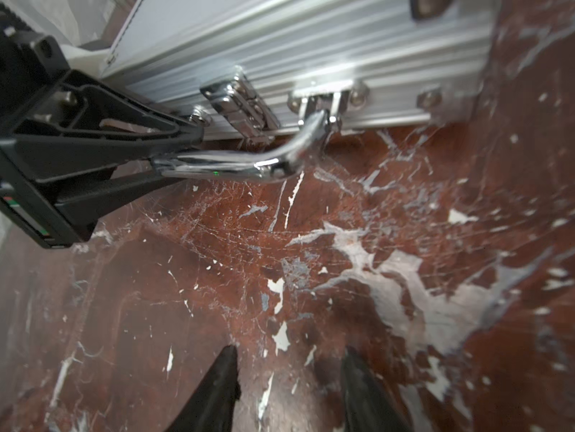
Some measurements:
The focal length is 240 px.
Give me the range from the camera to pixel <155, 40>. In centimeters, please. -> Roughly 12.9 cm from the viewpoint.
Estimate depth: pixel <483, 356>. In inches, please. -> I'd estimate 3.3 in.
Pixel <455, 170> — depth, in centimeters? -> About 10.6 cm.
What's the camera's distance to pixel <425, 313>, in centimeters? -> The camera is 9.6 cm from pixel <425, 313>.
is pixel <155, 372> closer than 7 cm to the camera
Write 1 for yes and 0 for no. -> 0
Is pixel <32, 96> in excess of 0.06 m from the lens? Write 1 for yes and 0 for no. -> 1
